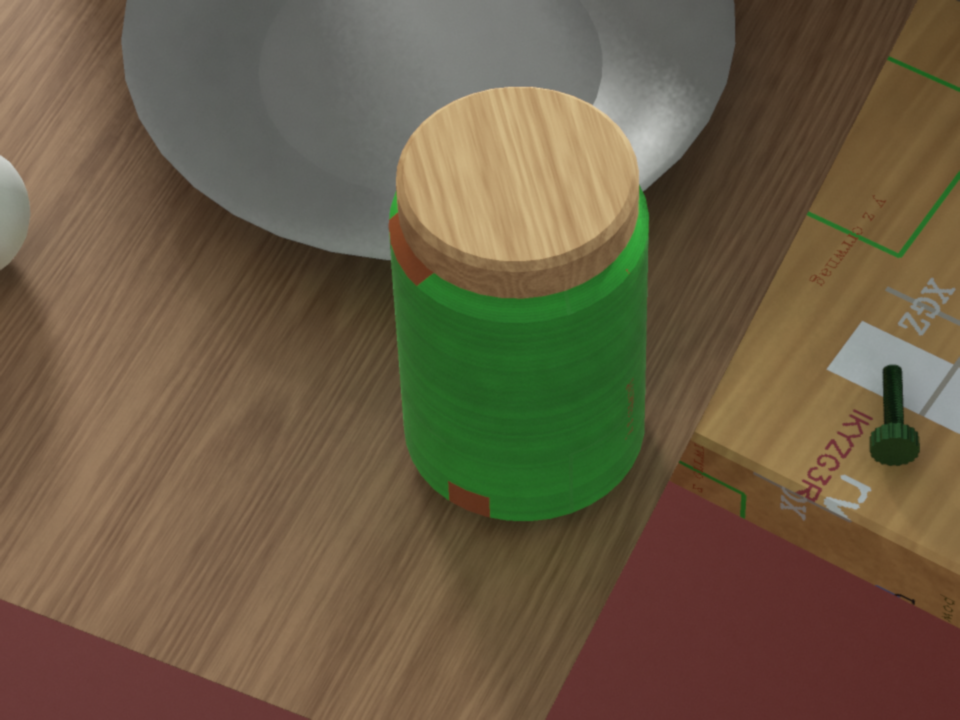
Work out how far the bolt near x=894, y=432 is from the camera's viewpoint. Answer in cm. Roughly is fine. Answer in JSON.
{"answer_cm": 96}

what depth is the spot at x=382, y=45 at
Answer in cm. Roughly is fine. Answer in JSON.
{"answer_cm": 107}

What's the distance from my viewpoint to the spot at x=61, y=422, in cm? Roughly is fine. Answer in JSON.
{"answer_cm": 98}

